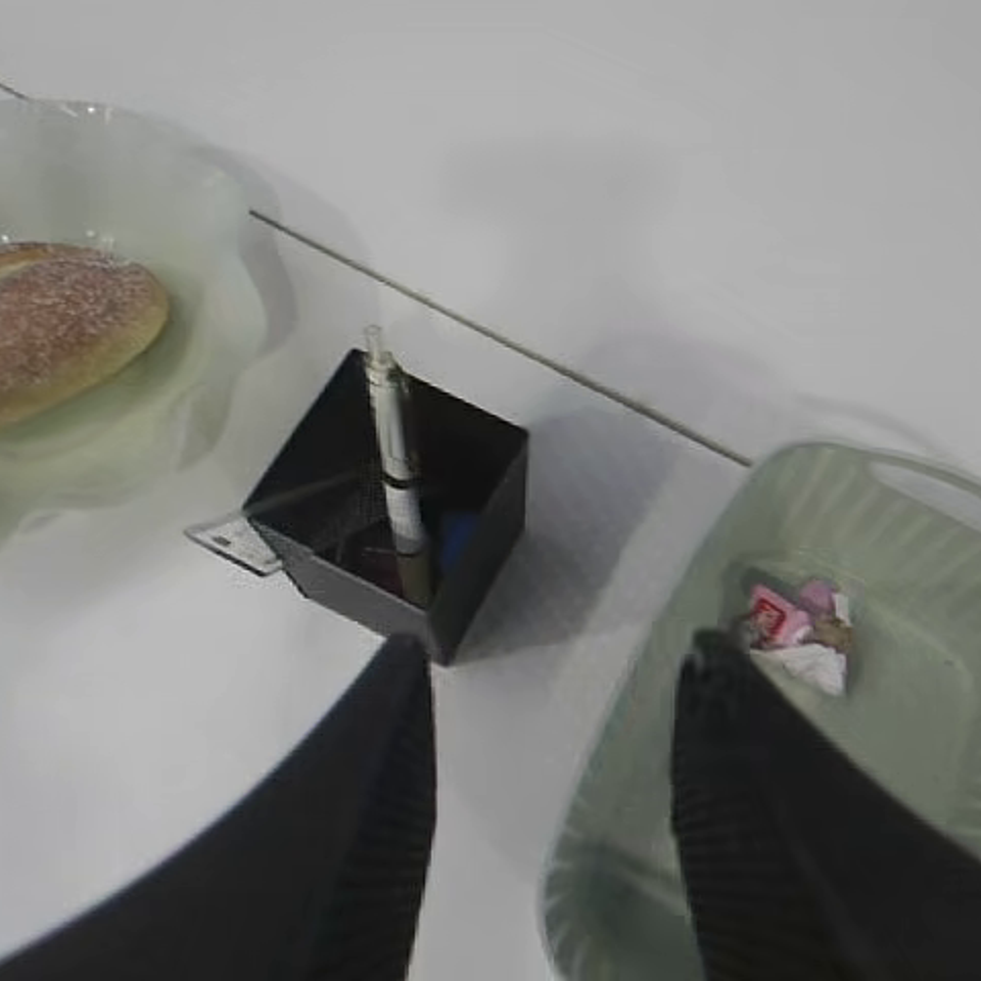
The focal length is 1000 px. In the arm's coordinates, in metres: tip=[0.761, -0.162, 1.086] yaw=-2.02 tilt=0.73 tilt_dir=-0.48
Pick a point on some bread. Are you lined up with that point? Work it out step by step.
Bread: at (29, 321)
Spot straight below the gripper: (517, 739)
Error right in the image ≈ -0.195 m
Error up in the image ≈ 0.161 m
Image right, in the arm's axes = (cos(yaw), sin(yaw)) = (cos(-2.02), sin(-2.02)) = (-0.434, -0.901)
Image up, in the arm's axes = (-sin(yaw), cos(yaw)) = (0.901, -0.434)
Move = error right × image right + error up × image up = -0.195 × (-0.434, -0.901) + 0.161 × (0.901, -0.434) = (0.230, 0.106) m
New position = tip + move = (0.761, -0.162) + (0.230, 0.106) = (0.991, -0.056) m
Length of the move = √(0.230² + 0.106²) = 0.253 m
Lined up (within 0.02 m)? 0.253 ≥ 0.02, so no
